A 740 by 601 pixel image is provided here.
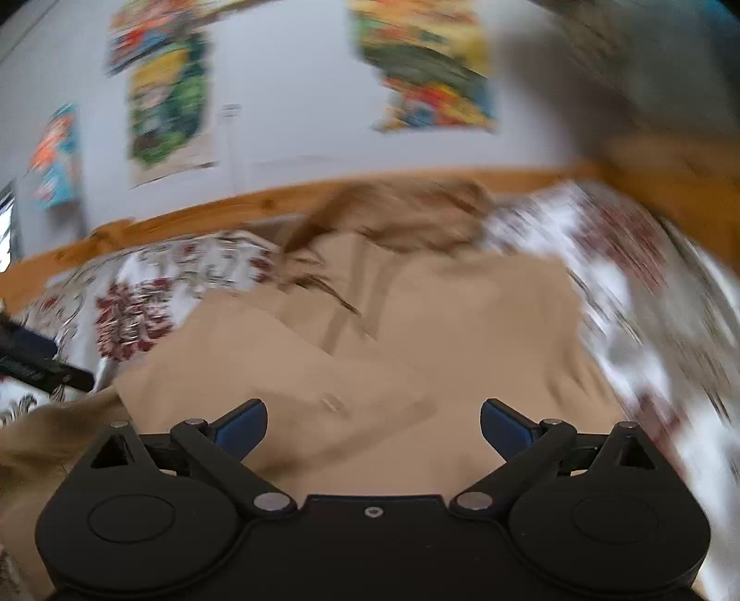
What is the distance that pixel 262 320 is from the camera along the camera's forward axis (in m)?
0.366

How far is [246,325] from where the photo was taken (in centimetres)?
35.8

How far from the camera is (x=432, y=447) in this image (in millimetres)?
230

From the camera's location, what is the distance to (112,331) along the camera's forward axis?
378 millimetres

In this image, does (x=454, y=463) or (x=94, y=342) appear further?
(x=94, y=342)

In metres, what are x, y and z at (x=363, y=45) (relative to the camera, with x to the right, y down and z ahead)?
(-0.021, -0.552, 0.533)

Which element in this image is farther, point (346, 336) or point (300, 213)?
point (300, 213)

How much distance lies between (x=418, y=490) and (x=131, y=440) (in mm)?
174

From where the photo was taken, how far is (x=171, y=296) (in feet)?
1.574

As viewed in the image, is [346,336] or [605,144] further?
[605,144]

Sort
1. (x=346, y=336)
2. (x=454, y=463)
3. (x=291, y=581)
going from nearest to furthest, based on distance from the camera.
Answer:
(x=291, y=581) < (x=454, y=463) < (x=346, y=336)

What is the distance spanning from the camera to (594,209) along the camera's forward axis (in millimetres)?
393

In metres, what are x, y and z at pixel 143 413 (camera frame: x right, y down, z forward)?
(-0.222, 0.090, 0.270)

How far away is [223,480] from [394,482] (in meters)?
0.167

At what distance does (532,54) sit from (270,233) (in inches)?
26.09

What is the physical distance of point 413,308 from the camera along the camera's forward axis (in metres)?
0.378

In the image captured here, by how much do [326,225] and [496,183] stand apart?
30.9 cm

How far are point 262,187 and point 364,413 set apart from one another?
22.39 inches

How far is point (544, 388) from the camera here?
250mm

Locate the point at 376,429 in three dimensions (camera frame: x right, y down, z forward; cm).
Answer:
(0.1, 8.4, 25.8)

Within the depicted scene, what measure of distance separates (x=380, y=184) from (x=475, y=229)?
15.2 cm

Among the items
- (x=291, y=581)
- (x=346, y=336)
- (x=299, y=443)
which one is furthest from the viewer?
(x=346, y=336)

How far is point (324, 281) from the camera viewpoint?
0.457 meters
